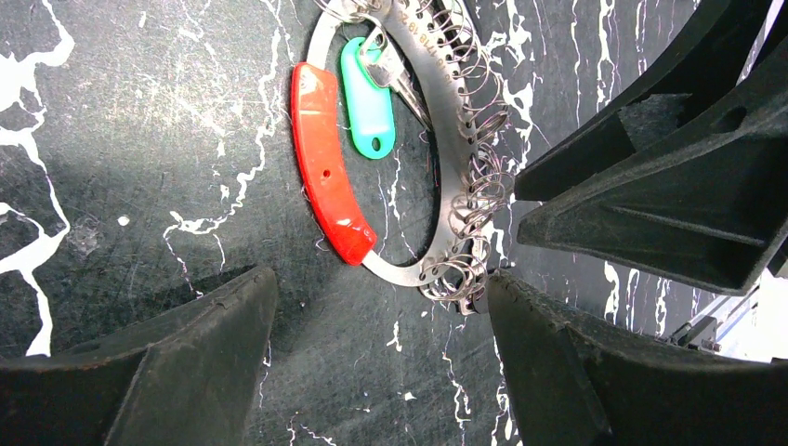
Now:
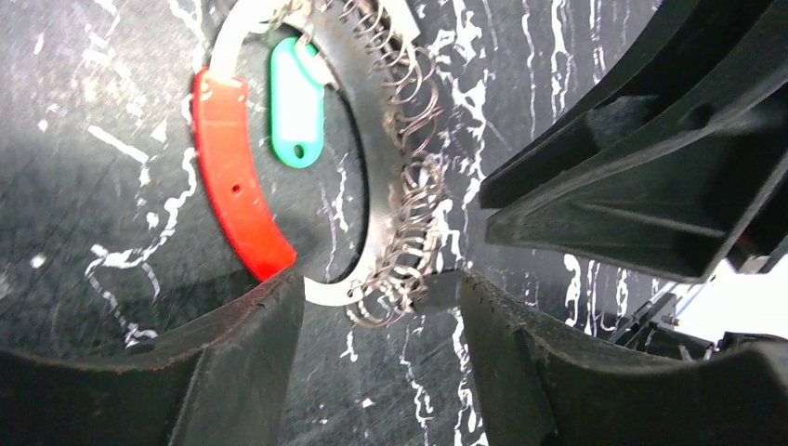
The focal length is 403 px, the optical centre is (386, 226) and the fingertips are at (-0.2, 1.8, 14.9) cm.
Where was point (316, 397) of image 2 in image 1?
[361, 384]
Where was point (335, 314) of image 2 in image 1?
[384, 301]
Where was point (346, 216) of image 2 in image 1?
[398, 204]
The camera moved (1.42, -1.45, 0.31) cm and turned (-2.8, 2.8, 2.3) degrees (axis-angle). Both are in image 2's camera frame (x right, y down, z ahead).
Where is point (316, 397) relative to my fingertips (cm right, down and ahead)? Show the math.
Same point in image 1: (361, 384)
Lens distortion: small
Corrected for the turn = (361, 384) rotated by (2.8, -2.8, -2.3) degrees = (348, 363)
Shift in y = 363 - 397 = -34 px
Pixels from centre = 363 - 226 = 137 px
Depth = (focal length * move down - pixels from centre * move ahead) / shift = (403 * (-1.45) - 137 * 0.31) / (-34) = (-584.35 - 42.47) / (-34) = -626.82 / (-34) = 18.4 cm
Right of the camera = (x - centre x) * depth / focal length = (316 - 386) * 18.4 / 403 = -3.2 cm
Down from the camera = (y - centre y) * depth / focal length = (397 - 226) * 18.4 / 403 = 7.8 cm
Offset = (right, down, depth) - fingertips = (-3.2, 7.8, 18.4) - (-0.2, 1.8, 14.9) = (-3.0, 6.0, 3.5) cm
Between the fingers? no
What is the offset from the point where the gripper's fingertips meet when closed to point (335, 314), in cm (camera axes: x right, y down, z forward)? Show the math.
Same point in image 1: (384, 301)
Lens distortion: small
Corrected for the turn = (384, 301) rotated by (2.8, -2.8, -2.3) degrees = (367, 281)
Shift in y = 281 - 314 = -33 px
Pixels from centre = 281 - 226 = 55 px
Depth = (focal length * move down - pixels from centre * move ahead) / shift = (403 * (-1.45) - 55 * 0.31) / (-33) = (-584.35 - 17.05) / (-33) = -601.4 / (-33) = 18.2 cm
Right of the camera = (x - centre x) * depth / focal length = (335 - 386) * 18.2 / 403 = -2.3 cm
Down from the camera = (y - centre y) * depth / focal length = (314 - 226) * 18.2 / 403 = 4.0 cm
Offset = (right, down, depth) - fingertips = (-2.3, 4.0, 18.2) - (-0.2, 1.8, 14.9) = (-2.1, 2.2, 3.3) cm
Between the fingers? no
